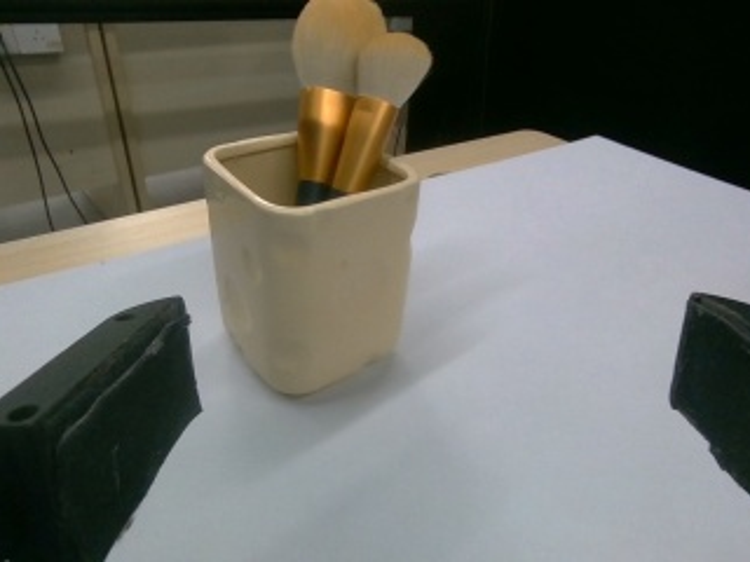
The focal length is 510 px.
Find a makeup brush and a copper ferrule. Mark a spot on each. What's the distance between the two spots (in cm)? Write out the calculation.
Makeup brush: at (394, 59), depth ≈ 23.3 cm
Copper ferrule: at (324, 104), depth ≈ 24.8 cm
Offset across the image ≈ 3.7 cm
Depth offset = 24.8 − 23.3 = 1.5 cm
Straight-line distance = √(offset across the image² + depth offset²) = √(3.7² + 1.5²) = 4.0 cm
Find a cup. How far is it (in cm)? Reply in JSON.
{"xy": [310, 263], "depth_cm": 20.9}
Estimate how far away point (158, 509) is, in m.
0.205
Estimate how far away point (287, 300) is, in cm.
21.9
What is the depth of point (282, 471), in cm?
22.5
